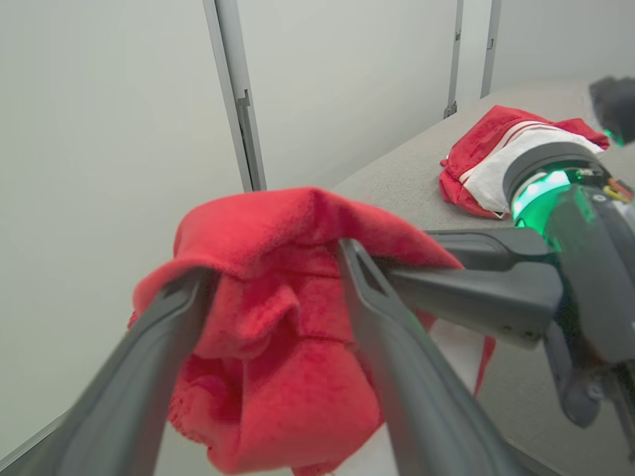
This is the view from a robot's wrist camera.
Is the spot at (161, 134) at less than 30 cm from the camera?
nope
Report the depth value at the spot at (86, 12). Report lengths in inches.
Maybe 17.0 in.
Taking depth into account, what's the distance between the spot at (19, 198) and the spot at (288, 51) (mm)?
~602 mm
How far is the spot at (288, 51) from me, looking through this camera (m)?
It's about 0.748 m away.
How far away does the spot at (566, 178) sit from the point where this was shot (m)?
Roughly 0.149 m.
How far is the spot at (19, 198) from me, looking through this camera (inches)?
It's roughly 17.2 in from the lens.
